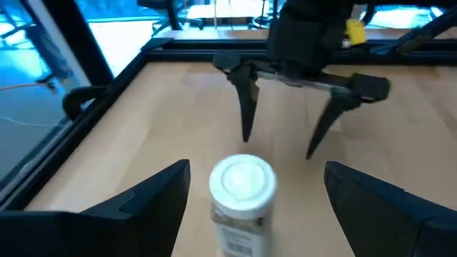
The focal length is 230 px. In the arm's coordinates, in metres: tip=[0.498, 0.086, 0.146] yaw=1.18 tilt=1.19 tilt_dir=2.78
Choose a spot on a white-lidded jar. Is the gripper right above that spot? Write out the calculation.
White-lidded jar: at (243, 182)
Where the gripper would land: (254, 230)
Error right in the picture ≈ -0.004 m
Error up in the picture ≈ 0.023 m
Picture right, in the arm's axes = (cos(yaw), sin(yaw)) = (cos(1.18), sin(1.18)) = (0.381, 0.925)
Picture up, in the arm's axes = (-sin(yaw), cos(yaw)) = (-0.925, 0.381)
Move = error right × picture right + error up × picture up = -0.004 × (0.381, 0.925) + 0.023 × (-0.925, 0.381) = (-0.023, 0.005) m
Target = tip + move = (0.498, 0.086) + (-0.023, 0.005) = (0.475, 0.091) m
Length of the move = √((-0.023)² + 0.005²) = 0.024 m
Lined up (within 0.02 m)? 0.024 ≥ 0.02, so no
